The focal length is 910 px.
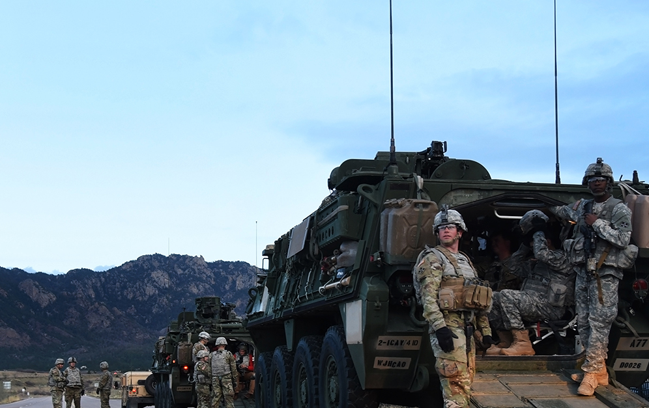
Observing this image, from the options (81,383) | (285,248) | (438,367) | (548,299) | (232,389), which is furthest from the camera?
(81,383)

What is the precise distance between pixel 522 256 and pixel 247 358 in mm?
12888

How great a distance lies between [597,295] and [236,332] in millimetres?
15138

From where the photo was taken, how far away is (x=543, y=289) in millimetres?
9335

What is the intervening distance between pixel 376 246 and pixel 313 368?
90.3 inches

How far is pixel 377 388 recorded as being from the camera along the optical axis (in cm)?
877

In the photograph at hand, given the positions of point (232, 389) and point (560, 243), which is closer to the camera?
point (560, 243)

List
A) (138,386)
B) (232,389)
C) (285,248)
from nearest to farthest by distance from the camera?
(285,248), (232,389), (138,386)

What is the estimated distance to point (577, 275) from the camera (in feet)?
28.7

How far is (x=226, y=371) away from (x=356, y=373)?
10.9m

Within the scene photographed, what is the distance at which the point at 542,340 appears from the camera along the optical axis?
9.63 metres

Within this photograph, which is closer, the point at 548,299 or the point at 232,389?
the point at 548,299

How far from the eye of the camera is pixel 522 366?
8677mm

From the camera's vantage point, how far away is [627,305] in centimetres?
892

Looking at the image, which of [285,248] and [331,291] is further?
[285,248]

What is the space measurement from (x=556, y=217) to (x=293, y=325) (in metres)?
3.86

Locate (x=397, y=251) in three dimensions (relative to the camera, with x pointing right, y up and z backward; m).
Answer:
(0.67, -0.44, -8.47)

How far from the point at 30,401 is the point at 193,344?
162ft

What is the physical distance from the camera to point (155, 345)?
85.4 feet

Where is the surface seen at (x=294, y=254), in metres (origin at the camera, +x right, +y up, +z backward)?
(-0.38, -0.65, -11.62)

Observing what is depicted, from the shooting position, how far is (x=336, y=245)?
9.94 metres

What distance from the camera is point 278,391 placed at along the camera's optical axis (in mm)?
12579

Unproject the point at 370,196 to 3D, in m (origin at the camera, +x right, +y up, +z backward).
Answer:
(0.46, 0.07, -9.10)
